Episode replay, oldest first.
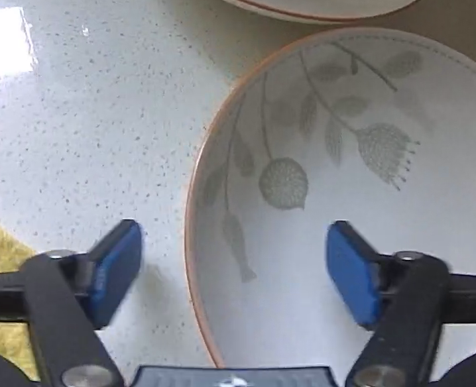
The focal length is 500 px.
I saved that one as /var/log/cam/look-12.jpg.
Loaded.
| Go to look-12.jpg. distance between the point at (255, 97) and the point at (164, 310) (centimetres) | 8.5 |
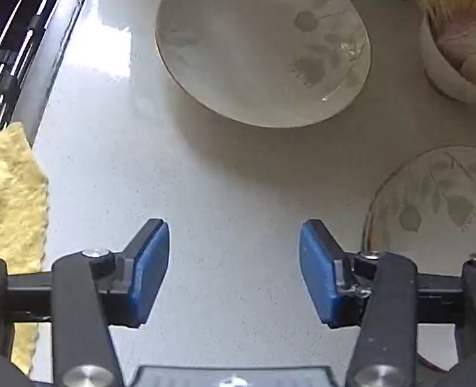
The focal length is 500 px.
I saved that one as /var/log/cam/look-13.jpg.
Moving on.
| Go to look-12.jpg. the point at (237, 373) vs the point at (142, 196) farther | point at (142, 196) |
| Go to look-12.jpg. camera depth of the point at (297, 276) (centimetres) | 18.9 |
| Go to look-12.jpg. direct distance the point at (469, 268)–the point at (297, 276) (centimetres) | 8.4 |
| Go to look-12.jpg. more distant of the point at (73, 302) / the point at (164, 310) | point at (164, 310) |
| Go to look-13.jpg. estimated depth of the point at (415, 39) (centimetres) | 46.4 |
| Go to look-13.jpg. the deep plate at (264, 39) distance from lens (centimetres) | 42.7 |
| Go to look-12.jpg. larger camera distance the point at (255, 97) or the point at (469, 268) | point at (469, 268) |
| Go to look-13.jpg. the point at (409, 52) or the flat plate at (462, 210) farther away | point at (409, 52) |
